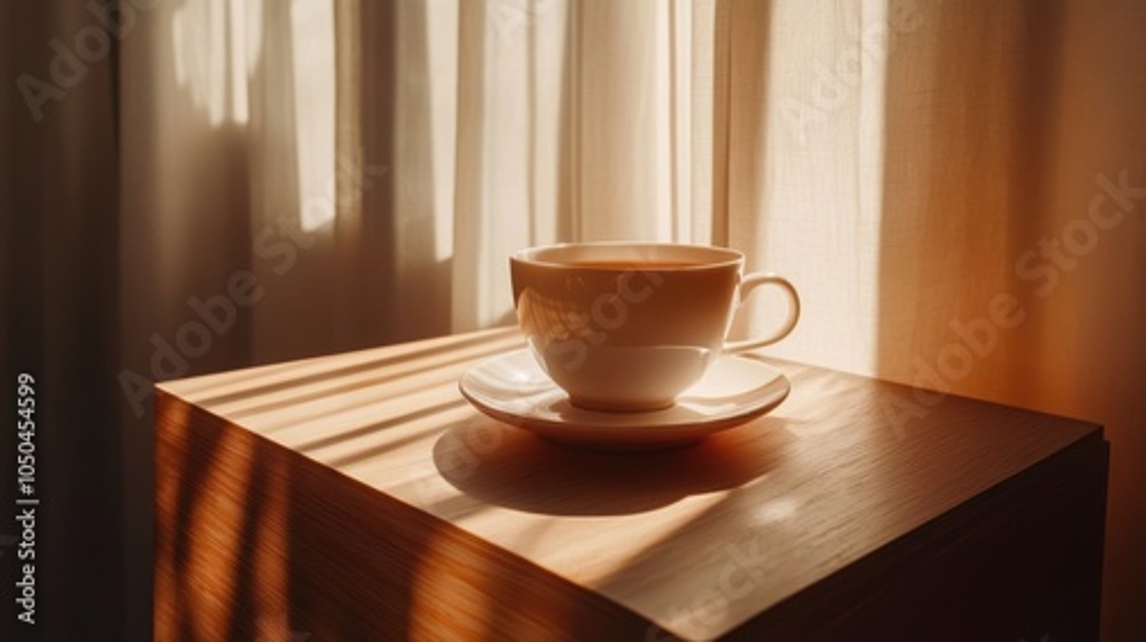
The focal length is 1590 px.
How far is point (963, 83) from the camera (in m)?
0.834
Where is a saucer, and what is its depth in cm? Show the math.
Location: (622, 429)
Edges: (461, 393), (778, 404)
Span in pixels = sqrt((778 - 461)^2 + (404 - 393)^2) = 317 px
Physical span: about 14.3 cm
Depth = focal length * physical span / span in pixels = 1590 * 14.3 / 317 = 71.7 cm
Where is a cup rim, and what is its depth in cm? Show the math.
Location: (638, 246)
Edges: (512, 255), (743, 255)
Span in pixels = 743 - 512 = 231 px
Physical span: about 10.7 cm
Depth = focal length * physical span / span in pixels = 1590 * 10.7 / 231 = 73.6 cm
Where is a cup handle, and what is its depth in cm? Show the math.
Location: (782, 329)
Edges: (750, 349), (780, 276)
Span in pixels = sqrt((780 - 750)^2 + (349 - 276)^2) = 79 px
Physical span: about 3.7 cm
Depth = focal length * physical span / span in pixels = 1590 * 3.7 / 79 = 74.5 cm
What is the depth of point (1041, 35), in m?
0.810
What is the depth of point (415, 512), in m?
0.626
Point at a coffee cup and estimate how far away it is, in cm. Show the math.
Location: (633, 317)
Edges: (519, 322), (798, 310)
Span in pixels = sqrt((798 - 519)^2 + (322 - 310)^2) = 279 px
Physical span: about 12.2 cm
Depth = focal length * physical span / span in pixels = 1590 * 12.2 / 279 = 69.5 cm
